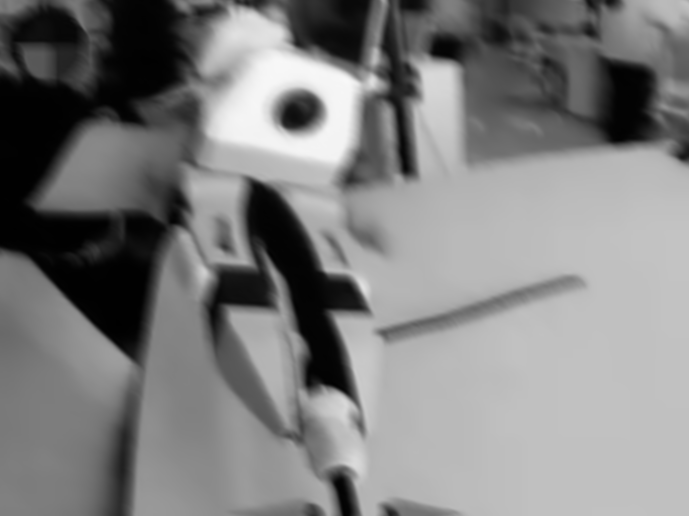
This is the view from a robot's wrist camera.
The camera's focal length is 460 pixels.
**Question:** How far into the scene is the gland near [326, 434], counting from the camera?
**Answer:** 13.8 centimeters

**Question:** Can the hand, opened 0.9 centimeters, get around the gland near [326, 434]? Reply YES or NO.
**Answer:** NO

